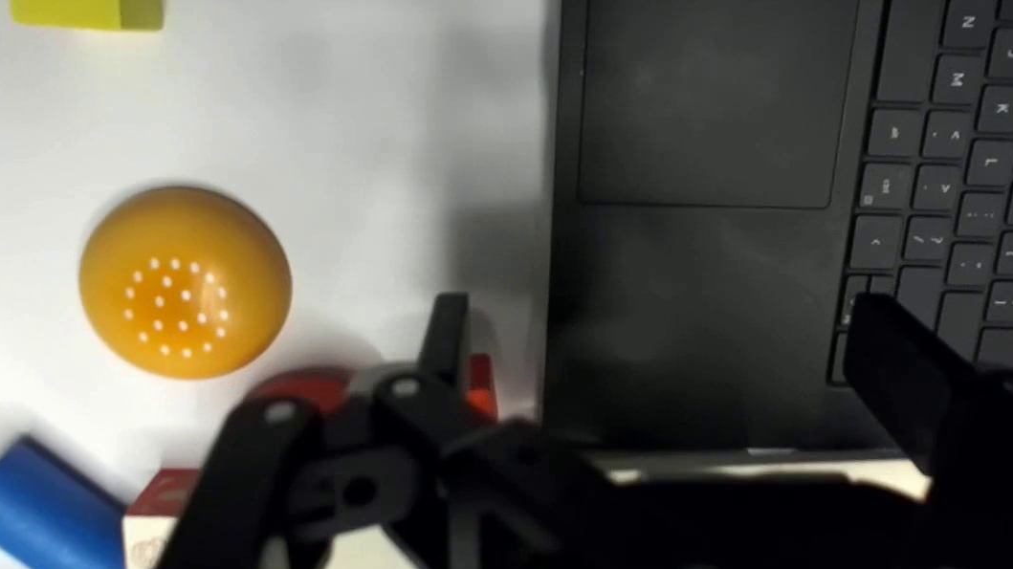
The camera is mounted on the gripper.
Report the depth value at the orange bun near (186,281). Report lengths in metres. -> 0.234 metres
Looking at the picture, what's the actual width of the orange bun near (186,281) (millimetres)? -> 70 millimetres
